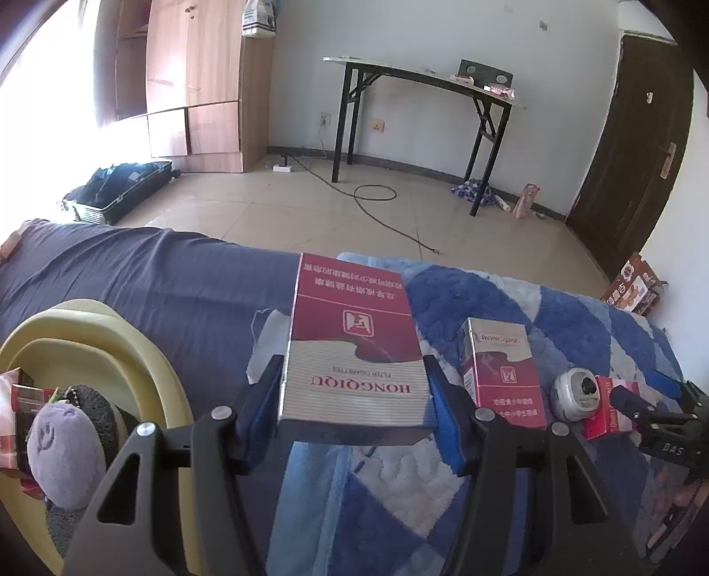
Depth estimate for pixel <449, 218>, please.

The depth is 134.8 cm.

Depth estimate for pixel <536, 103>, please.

The depth is 113.7 cm.

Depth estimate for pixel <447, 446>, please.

The depth is 7.6 cm.

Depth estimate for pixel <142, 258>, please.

The depth is 21.6 cm.

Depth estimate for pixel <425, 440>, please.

The depth is 14.9 cm.

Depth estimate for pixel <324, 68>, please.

The depth is 124.4 cm.

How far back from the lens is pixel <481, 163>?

I'd estimate 154.4 cm.

